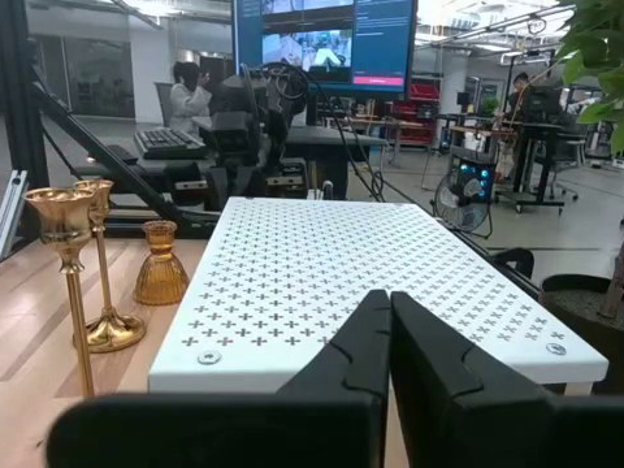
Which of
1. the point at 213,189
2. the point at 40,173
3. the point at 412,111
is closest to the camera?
the point at 213,189

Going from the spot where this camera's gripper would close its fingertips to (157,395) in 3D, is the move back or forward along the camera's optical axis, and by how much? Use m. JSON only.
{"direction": "back", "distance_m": 0.072}

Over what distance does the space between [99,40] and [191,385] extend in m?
4.98

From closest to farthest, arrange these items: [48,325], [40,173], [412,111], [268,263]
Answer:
[268,263] → [48,325] → [40,173] → [412,111]

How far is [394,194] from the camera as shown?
4.69 metres

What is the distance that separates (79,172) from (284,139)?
0.50 meters

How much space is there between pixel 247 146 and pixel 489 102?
16.045ft

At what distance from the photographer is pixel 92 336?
43.5 centimetres

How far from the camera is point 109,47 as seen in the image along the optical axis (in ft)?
14.19

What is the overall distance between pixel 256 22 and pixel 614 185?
5.48m

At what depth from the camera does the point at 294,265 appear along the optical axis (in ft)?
0.98

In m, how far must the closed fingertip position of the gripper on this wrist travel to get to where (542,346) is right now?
0.15

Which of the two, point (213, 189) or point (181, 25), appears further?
point (181, 25)

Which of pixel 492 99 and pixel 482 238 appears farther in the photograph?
pixel 492 99

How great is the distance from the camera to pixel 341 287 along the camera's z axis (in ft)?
0.88

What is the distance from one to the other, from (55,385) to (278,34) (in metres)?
1.07

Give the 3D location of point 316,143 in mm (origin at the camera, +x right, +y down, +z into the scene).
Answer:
(15, -238, 1116)

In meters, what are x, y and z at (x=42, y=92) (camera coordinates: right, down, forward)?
(-0.398, -0.209, 0.660)

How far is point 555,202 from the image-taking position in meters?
4.59

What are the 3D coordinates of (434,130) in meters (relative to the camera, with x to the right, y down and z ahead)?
(1.579, -1.323, 5.283)

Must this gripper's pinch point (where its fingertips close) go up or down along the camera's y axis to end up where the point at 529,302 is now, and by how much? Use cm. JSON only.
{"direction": "down", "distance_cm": 2.4}

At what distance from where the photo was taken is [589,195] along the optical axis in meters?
4.92

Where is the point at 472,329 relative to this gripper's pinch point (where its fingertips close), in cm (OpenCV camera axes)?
(6.8, 3.3, 11.6)

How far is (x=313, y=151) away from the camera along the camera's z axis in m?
1.13

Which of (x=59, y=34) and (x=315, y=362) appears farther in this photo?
(x=59, y=34)

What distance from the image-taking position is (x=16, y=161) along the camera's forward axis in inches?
26.85

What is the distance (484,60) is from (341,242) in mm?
5220
